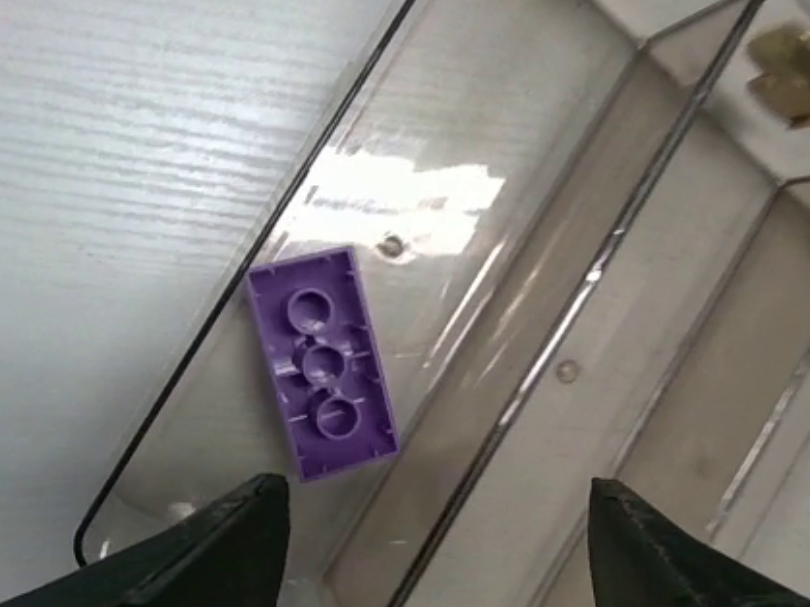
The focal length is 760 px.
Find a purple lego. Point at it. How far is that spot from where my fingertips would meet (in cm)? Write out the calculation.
Where the fingertips would meet: at (435, 495), depth ≈ 14.9 cm
Purple lego: at (308, 300), depth ≈ 21.7 cm
Forward = object depth − fingertip depth = 21.7 − 14.9 = 6.8 cm
Right of the fingertips ≈ -3.9 cm
Down from the fingertips ≈ -4.8 cm
Distance = √(forward² + right² + down²) = √(6.8² + (-3.9)² + (-4.8)²) = 9.2 cm
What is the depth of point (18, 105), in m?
0.205
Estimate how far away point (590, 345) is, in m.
0.277
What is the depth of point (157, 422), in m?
0.229
